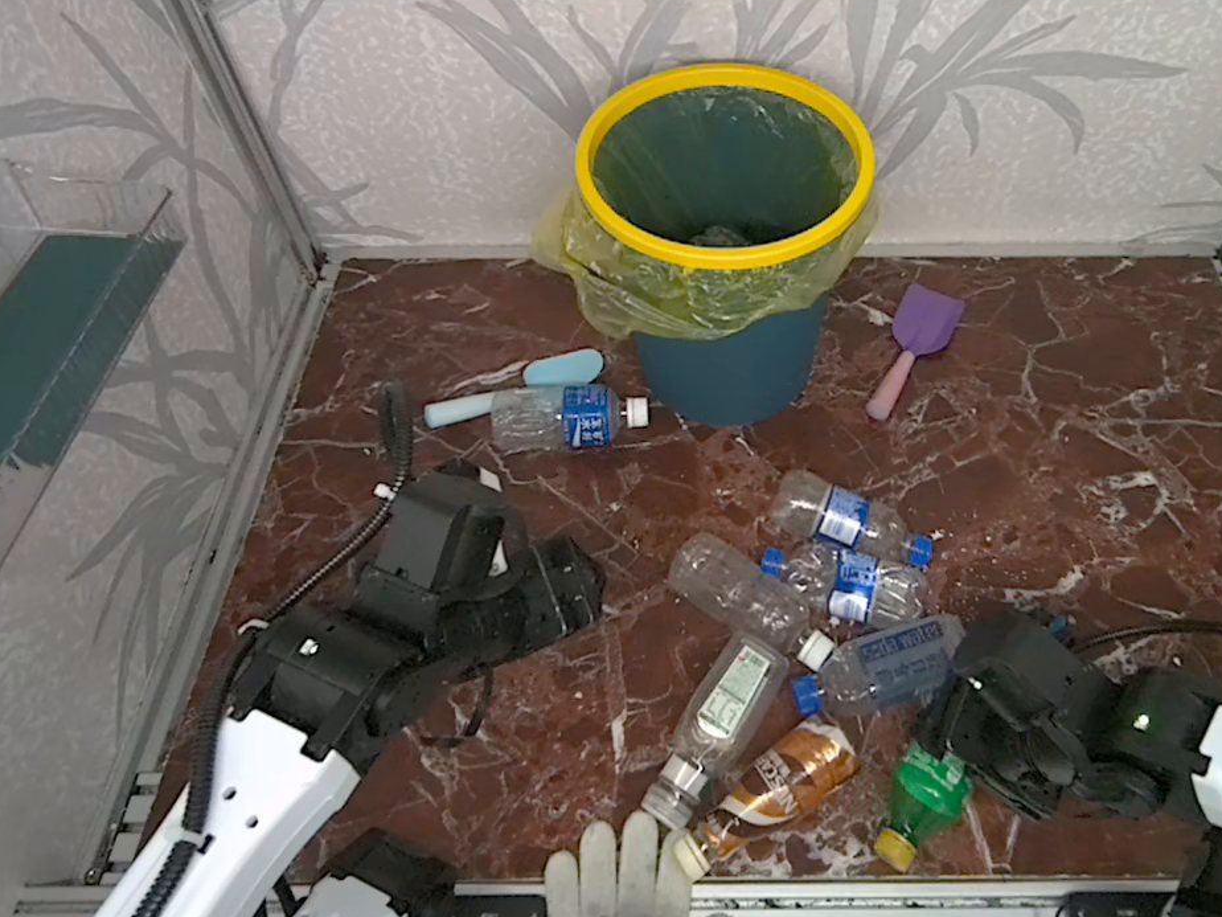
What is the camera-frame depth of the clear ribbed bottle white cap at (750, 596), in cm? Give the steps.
Edge pixels: (666, 545), (833, 646)
Actual span ~ 17.9 cm
Span in pixels = sqrt((833 - 666)**2 + (646 - 545)**2) = 195 px
Focal length ~ 970 px
Distance = focal length * actual span / span in pixels = 970 * 17.9 / 195 = 89.0 cm
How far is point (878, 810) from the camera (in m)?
0.818
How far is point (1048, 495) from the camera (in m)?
1.019
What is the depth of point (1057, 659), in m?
0.646
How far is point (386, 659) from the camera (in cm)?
50.5
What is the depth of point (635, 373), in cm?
111.7
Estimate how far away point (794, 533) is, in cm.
98.2
